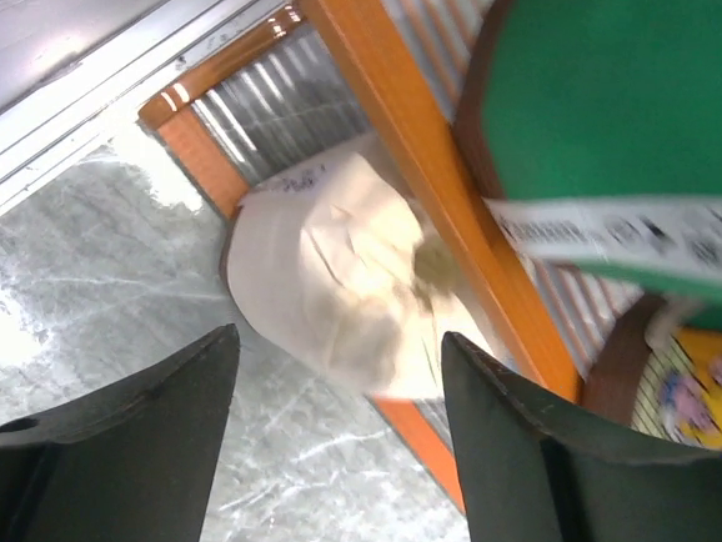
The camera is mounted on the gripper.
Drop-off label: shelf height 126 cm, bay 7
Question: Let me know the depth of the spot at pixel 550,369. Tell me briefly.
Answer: Around 19.4 centimeters.

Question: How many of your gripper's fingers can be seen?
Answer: Two of my gripper's fingers can be seen.

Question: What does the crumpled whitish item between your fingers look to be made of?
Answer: Paper or thin plastic

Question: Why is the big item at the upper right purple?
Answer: It's not purple; it's green.

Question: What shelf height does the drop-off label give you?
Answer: 126 cm

